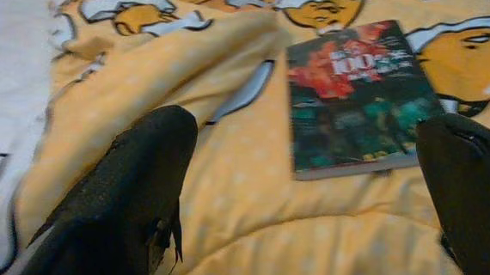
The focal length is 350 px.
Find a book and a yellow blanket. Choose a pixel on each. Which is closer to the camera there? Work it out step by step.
Book: at (357, 97), depth ≈ 35.3 cm
Yellow blanket: at (259, 222), depth ≈ 29.6 cm
Compare the depths: 29.6 < 35.3
Answer: yellow blanket
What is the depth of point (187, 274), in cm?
29.5
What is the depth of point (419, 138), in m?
0.100
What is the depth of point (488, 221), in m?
0.070
